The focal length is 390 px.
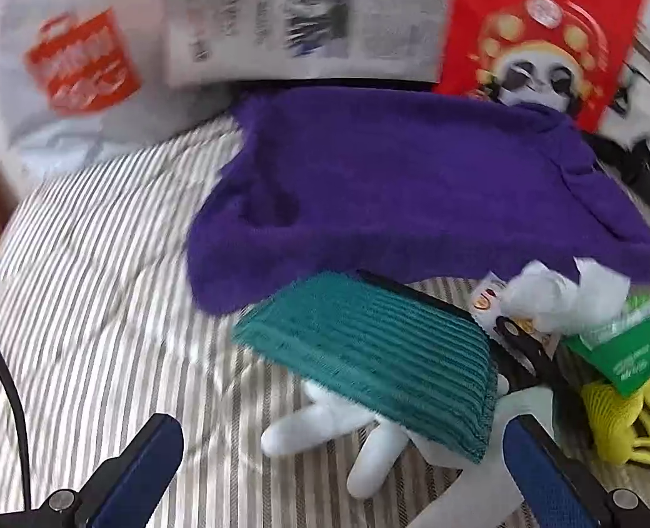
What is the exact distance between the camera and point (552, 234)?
0.886 feet

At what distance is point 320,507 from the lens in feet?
0.488

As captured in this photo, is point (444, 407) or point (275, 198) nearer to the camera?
point (444, 407)

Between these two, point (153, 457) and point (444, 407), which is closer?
point (153, 457)

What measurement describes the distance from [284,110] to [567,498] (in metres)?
0.351

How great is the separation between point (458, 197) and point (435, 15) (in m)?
0.193

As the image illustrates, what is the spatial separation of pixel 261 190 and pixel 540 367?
0.192 metres

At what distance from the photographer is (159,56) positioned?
0.894 feet

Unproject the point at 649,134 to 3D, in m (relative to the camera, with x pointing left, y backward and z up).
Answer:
(-0.380, -0.318, 0.172)

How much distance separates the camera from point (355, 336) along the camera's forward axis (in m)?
0.162

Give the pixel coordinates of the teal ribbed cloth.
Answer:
(382, 355)

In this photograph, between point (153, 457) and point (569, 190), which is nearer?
point (153, 457)

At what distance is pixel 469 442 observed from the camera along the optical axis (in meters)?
0.125

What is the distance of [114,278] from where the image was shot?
24.0cm

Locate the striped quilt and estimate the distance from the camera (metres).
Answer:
(101,312), 0.220 metres

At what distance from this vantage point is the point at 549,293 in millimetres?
178

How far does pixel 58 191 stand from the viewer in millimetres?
310

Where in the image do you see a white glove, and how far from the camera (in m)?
[382,437], 0.158 m

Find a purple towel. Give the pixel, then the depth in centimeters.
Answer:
(401, 193), 29.2 centimeters

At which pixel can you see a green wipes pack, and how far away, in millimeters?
(639,343), 174 millimeters

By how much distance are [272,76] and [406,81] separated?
0.449ft

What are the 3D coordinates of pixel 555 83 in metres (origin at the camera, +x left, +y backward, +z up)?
(-0.251, -0.339, 0.211)
